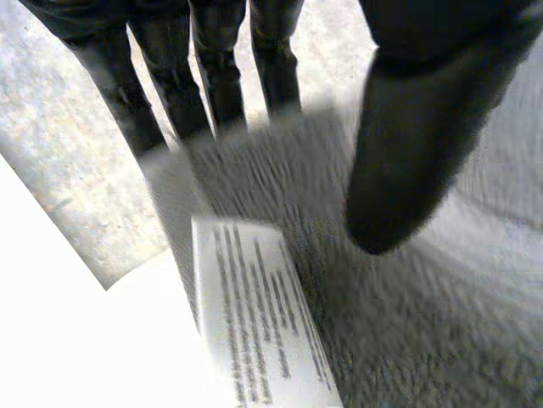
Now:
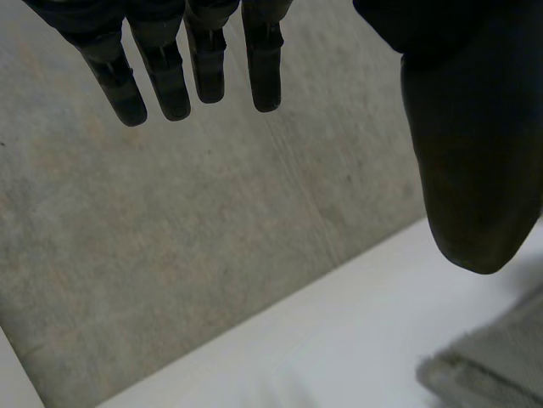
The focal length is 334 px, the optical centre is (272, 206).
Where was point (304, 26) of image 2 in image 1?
out of view
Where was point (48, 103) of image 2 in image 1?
out of view
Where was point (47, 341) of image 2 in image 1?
[74, 194]
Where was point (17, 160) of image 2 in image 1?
out of view
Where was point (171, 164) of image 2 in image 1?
out of view
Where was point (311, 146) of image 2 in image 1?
out of view
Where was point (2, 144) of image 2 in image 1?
out of view
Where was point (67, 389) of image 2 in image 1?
[106, 248]
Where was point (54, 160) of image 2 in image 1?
out of view
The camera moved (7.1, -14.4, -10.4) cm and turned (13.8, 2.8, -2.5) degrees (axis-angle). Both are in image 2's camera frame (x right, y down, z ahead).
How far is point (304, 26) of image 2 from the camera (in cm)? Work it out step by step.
Same point in image 1: out of view, so can't triangulate
Depth by eye ≈ 68.1 cm
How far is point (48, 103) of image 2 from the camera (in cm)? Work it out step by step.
Same point in image 1: out of view, so can't triangulate
Depth by eye ≈ 57.0 cm
